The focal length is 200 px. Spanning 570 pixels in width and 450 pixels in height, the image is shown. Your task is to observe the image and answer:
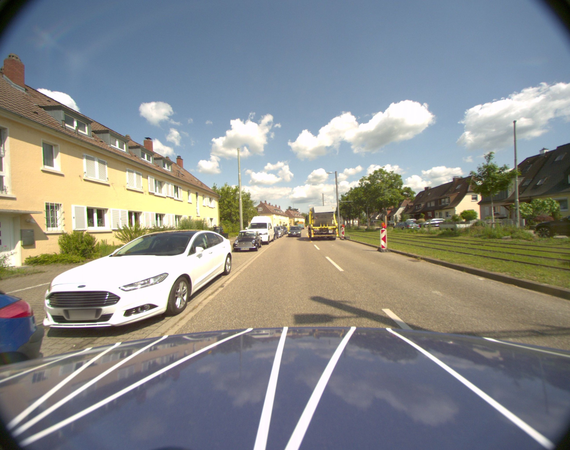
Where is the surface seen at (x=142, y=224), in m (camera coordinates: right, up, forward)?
(-10.79, 0.23, 15.07)

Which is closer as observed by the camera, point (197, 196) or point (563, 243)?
point (563, 243)

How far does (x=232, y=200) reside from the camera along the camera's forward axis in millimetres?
34801

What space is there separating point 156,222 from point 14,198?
863cm

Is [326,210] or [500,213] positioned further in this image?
[500,213]

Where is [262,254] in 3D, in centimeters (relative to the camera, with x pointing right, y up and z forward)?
(-145, -161, 1205)

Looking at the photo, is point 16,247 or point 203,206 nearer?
point 16,247

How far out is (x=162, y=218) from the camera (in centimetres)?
1816

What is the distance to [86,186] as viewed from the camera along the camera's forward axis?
36.6 feet

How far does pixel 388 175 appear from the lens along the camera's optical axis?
34969 millimetres

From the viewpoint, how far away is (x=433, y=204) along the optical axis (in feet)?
147

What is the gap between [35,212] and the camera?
8.87 meters

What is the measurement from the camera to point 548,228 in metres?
11.8

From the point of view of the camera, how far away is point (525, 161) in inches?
1122

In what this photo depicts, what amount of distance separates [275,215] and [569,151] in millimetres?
61496

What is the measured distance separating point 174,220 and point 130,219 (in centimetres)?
456

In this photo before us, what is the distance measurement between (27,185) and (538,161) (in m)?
48.8

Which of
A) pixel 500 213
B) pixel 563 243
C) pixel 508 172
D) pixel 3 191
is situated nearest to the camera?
pixel 3 191

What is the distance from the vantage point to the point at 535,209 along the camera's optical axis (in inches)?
796

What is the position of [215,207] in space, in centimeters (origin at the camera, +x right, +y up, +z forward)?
(-1014, 289, 2880)

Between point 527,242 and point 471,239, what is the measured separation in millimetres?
3510

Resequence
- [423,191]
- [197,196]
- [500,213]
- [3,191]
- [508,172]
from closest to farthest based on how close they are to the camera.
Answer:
[3,191]
[508,172]
[197,196]
[500,213]
[423,191]

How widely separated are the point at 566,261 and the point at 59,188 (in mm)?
21564
